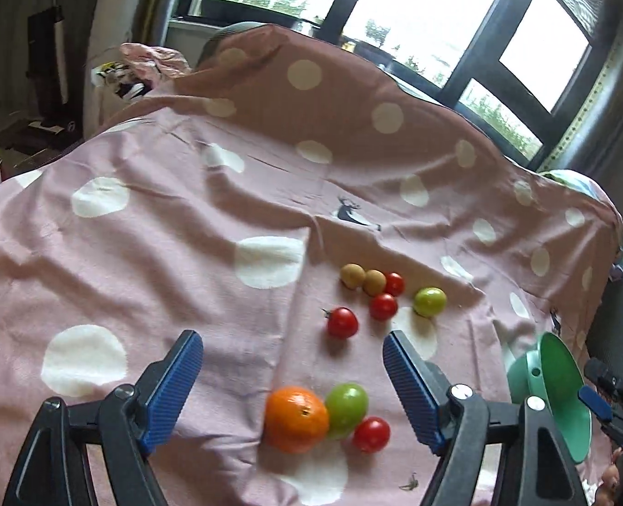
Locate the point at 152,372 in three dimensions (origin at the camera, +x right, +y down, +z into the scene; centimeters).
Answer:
(-5.4, 4.1, 7.9)

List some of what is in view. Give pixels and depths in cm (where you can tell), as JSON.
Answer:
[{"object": "pink spotted cloth", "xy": [158, 255], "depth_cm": 22.5}, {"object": "green fruit", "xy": [346, 404], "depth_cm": 18.2}, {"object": "yellow-green fruit", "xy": [430, 302], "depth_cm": 31.2}, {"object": "green bowl", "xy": [564, 402]}, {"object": "red tomato", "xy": [371, 435], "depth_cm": 17.7}]

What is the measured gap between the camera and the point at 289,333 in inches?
9.39

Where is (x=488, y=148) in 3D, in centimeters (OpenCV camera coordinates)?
(44.5, -26.2, 57.0)

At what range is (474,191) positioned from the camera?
22.02 inches

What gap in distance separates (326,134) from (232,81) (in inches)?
8.74

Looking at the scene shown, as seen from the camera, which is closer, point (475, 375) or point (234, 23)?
point (475, 375)

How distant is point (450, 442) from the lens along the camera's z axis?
5.5 centimetres

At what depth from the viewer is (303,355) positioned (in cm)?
23.0

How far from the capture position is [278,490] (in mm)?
125

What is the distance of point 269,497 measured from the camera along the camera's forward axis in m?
0.118

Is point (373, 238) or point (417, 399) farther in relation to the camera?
point (373, 238)

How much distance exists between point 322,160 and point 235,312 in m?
0.356

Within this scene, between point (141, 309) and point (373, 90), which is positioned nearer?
point (141, 309)

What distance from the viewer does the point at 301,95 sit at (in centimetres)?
50.4

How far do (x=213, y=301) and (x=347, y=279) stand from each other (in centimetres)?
14.5

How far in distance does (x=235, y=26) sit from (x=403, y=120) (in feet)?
1.414

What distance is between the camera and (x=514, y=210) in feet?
1.848
